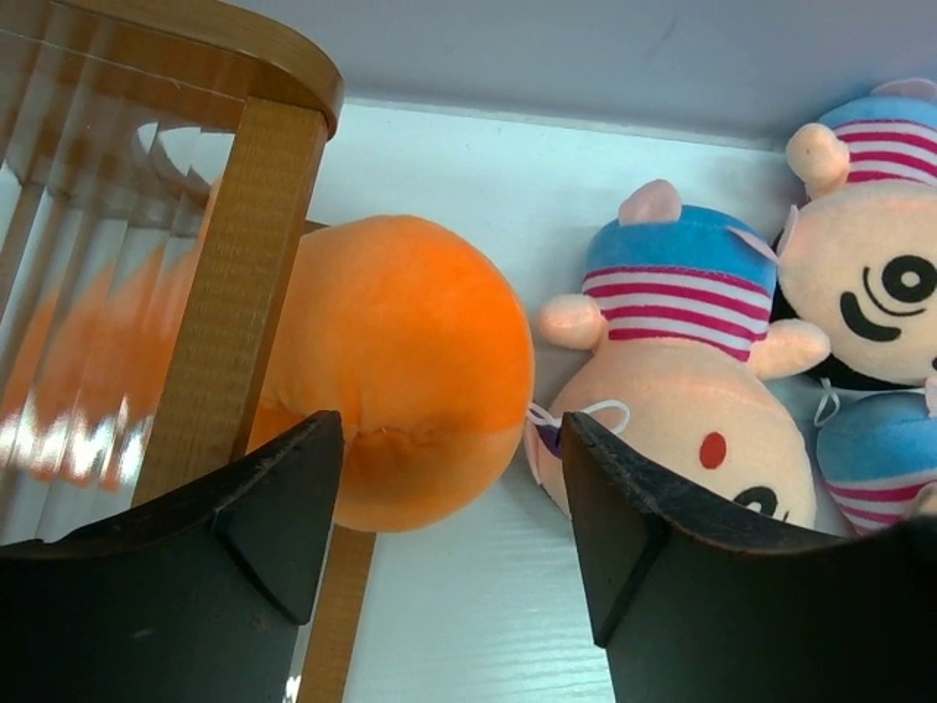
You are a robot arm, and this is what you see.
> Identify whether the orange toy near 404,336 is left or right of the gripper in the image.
left
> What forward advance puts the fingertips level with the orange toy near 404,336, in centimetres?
3.8
